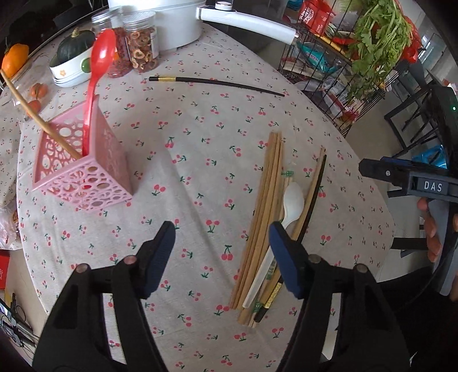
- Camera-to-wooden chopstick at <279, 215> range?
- 7.8 inches
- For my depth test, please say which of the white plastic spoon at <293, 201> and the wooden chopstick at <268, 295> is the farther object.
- the white plastic spoon
